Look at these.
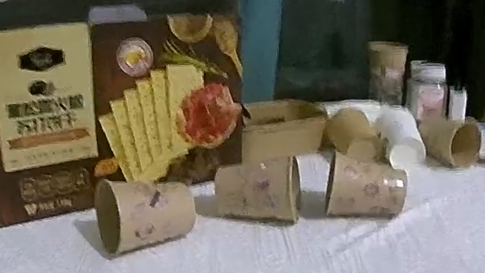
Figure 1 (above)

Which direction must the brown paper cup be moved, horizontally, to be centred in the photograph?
right

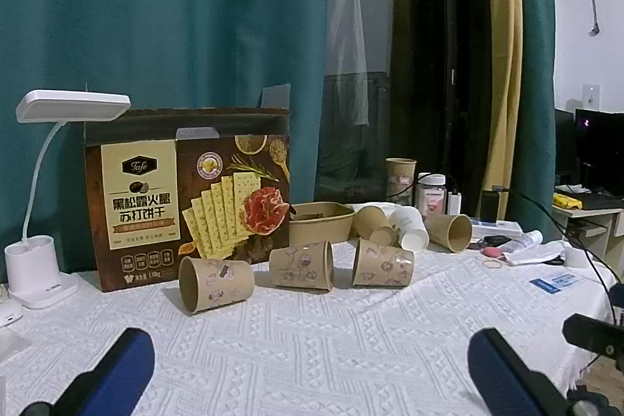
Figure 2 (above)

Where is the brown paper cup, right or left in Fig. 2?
left

